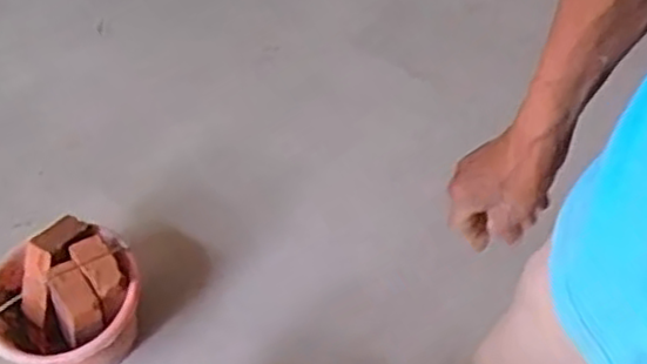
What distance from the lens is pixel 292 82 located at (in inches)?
63.63

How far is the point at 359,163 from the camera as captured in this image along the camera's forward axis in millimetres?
1508

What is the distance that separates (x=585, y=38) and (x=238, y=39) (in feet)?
4.07

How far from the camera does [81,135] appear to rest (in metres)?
1.46

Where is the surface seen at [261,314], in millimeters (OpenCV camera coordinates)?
(-102, 216, 1295)

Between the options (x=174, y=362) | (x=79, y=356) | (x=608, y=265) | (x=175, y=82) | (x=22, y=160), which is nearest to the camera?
(x=608, y=265)

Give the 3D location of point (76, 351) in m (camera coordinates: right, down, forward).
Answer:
(-0.347, 0.239, 1.100)

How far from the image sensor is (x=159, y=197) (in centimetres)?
143.5

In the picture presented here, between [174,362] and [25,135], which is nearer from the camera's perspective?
[174,362]

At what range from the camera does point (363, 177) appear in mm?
1477

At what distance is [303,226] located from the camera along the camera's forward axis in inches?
55.44

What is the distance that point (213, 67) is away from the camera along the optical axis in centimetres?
164.1

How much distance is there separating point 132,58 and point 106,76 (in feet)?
0.28

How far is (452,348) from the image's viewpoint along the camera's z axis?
1246mm

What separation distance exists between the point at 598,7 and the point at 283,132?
3.586 ft

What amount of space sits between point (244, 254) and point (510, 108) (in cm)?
58.4

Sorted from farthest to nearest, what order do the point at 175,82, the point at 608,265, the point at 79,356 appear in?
the point at 175,82, the point at 79,356, the point at 608,265

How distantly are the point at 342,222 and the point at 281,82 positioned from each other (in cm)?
36.4

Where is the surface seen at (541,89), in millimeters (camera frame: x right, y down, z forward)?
(150, -64, 551)

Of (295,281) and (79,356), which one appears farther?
(295,281)

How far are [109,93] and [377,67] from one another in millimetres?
546

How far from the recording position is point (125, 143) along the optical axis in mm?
1462

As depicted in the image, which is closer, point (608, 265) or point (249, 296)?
point (608, 265)
